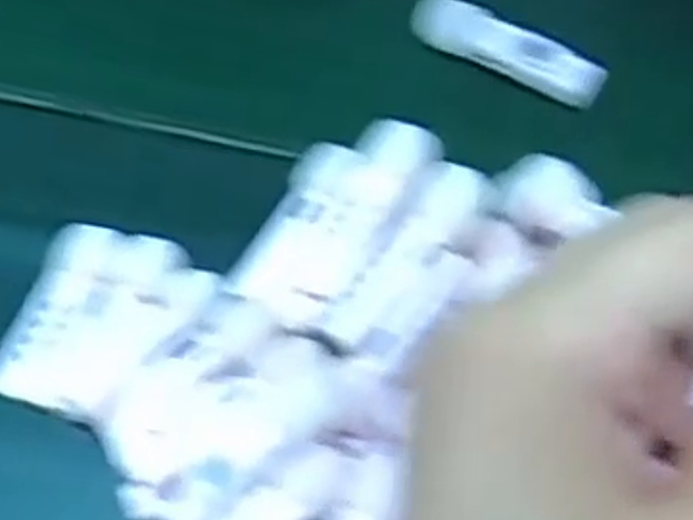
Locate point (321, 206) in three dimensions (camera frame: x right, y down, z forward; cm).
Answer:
(-0.8, -1.7, 37.9)

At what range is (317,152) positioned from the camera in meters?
0.389

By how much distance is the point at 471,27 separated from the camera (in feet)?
1.417

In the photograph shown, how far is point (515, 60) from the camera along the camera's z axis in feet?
1.397

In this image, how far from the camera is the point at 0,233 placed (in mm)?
478

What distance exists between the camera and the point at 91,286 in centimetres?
38.1

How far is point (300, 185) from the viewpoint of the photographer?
38.5 centimetres

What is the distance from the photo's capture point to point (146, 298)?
1.243 feet

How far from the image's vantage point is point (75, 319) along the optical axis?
0.378m

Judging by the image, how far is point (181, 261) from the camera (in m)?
0.388
